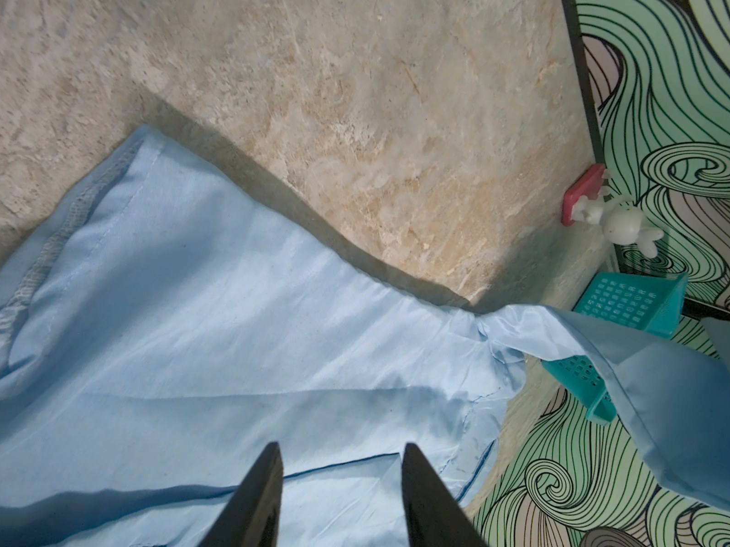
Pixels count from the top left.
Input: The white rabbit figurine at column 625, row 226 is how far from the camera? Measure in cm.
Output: 35.8 centimeters
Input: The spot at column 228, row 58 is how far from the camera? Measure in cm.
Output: 14.2 centimeters
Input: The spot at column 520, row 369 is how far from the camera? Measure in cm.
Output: 44.3 centimeters
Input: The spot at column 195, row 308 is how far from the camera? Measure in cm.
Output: 15.5 centimeters
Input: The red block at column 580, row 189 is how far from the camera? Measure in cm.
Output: 40.1 centimeters
